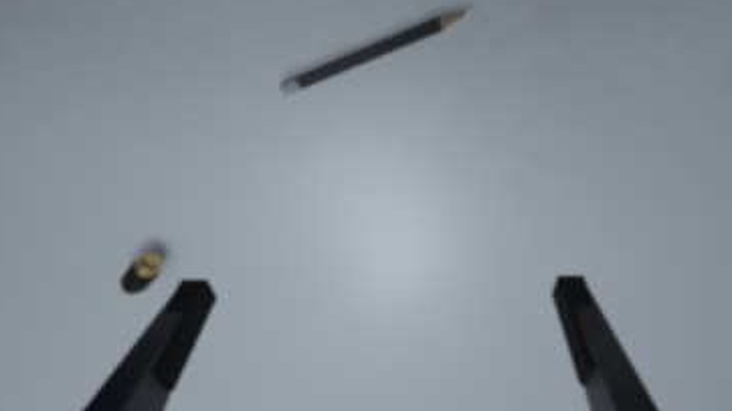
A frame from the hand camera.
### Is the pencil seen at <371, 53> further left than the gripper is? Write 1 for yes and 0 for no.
1

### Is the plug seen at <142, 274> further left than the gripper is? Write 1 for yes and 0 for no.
1

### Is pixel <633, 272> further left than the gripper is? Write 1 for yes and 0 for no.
0

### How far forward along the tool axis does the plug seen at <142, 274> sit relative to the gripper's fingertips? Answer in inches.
About 4.5 inches.

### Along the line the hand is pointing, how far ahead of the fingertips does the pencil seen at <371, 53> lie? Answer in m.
Still 0.163 metres.

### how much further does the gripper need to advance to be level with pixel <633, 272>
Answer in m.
Roughly 0.108 metres.

